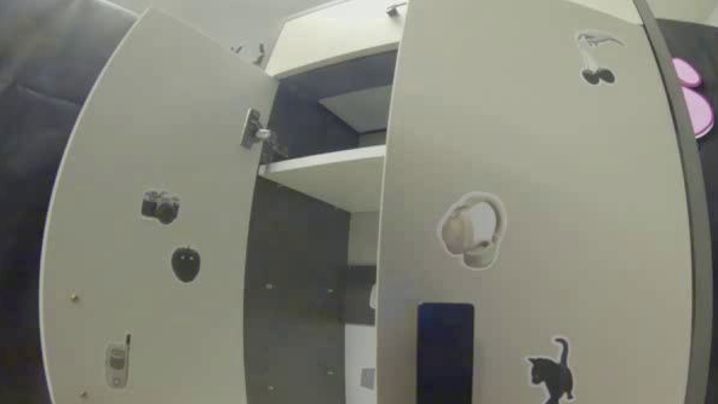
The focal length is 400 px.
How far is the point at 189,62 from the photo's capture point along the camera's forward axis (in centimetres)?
38.5

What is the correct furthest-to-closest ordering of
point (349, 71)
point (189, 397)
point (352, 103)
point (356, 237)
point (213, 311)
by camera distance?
point (356, 237) > point (352, 103) > point (349, 71) > point (213, 311) > point (189, 397)

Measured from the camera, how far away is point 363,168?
1.596 feet

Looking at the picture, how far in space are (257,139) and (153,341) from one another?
29.9 cm

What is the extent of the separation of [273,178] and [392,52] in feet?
0.806

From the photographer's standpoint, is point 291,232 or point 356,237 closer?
point 291,232

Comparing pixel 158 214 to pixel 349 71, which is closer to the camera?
pixel 158 214

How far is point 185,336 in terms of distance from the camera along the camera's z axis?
14.48 inches

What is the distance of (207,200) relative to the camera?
42.3cm

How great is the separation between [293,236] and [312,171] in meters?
0.136

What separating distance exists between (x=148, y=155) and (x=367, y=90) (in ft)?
1.120

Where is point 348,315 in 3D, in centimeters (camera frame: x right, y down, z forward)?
(-2.6, 23.9, 70.4)

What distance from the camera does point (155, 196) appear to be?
0.355 m

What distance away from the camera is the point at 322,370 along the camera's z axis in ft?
1.993

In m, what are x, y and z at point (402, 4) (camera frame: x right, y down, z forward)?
(0.037, -0.309, 0.468)

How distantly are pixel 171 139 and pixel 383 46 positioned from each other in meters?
0.275

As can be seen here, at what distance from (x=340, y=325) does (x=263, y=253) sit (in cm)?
26.3

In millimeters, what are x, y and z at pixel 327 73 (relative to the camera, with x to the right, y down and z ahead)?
(-53, -205, 520)

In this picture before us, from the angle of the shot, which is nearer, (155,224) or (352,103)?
(155,224)

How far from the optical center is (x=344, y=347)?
0.688m

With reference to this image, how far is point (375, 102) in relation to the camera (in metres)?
0.622

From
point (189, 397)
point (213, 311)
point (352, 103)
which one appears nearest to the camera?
point (189, 397)

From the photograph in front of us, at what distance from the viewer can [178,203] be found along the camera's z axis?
38.4 cm
